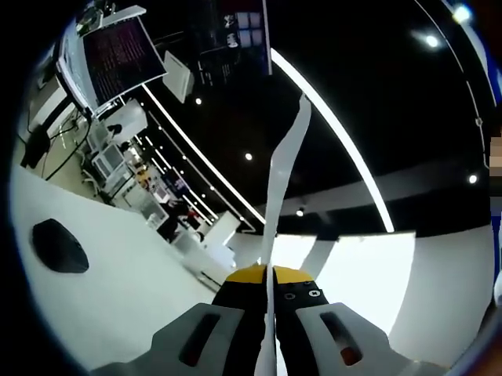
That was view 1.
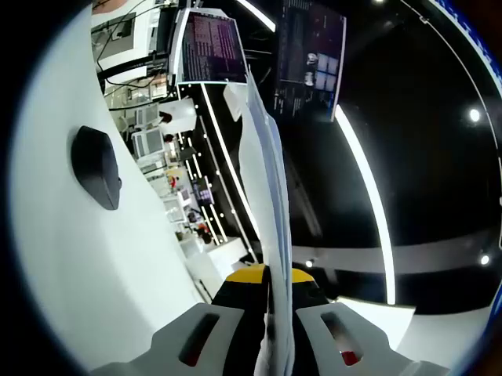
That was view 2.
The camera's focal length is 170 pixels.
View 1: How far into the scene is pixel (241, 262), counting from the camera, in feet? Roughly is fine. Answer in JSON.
{"estimate_ft": 18}
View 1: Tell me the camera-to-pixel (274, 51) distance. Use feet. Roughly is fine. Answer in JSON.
{"estimate_ft": 4}
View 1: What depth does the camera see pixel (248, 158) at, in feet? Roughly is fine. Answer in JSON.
{"estimate_ft": 11}
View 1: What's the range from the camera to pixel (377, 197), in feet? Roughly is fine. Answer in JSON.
{"estimate_ft": 6}
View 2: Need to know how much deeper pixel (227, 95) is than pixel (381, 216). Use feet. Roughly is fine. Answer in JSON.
{"estimate_ft": 6}
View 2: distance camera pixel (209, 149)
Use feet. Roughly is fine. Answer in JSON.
{"estimate_ft": 19}
